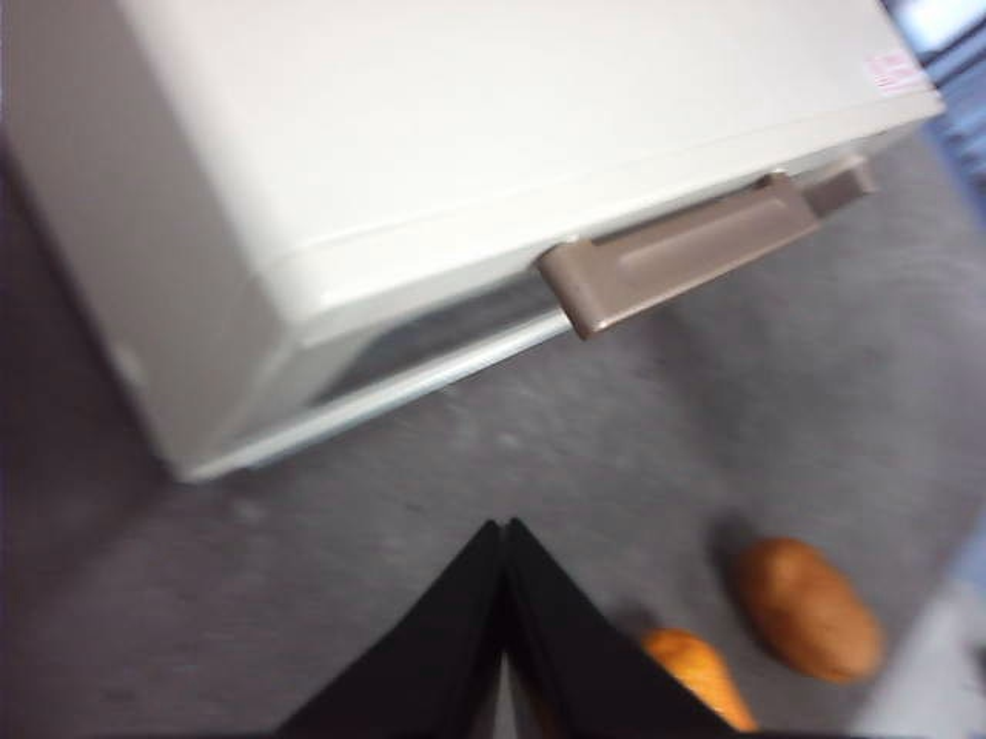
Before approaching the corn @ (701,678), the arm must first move 9.8 cm to the right and 19.9 cm down.
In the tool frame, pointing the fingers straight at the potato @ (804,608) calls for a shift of 17.0 cm to the right and 19.7 cm down.
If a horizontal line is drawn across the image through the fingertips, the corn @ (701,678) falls below it.
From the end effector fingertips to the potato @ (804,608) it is 34.3 cm.
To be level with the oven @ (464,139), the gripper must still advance 7.2 cm.
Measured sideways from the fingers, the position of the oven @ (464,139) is 1.1 cm to the left.
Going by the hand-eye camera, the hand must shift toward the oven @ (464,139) up.
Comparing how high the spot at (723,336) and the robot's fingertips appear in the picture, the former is higher.
